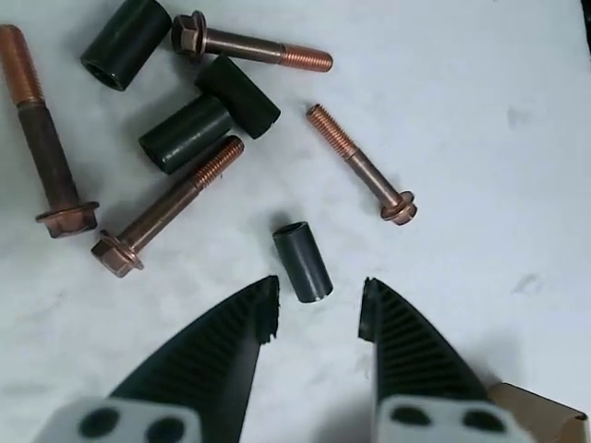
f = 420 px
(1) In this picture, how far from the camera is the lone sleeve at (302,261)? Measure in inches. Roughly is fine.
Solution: 7in.
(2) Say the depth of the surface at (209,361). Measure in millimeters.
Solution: 94mm.
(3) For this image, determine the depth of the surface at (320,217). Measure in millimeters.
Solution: 201mm.
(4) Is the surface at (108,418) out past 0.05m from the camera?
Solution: Yes.
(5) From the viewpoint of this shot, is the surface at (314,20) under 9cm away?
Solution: No.
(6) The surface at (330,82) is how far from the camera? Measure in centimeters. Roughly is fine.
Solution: 20cm.
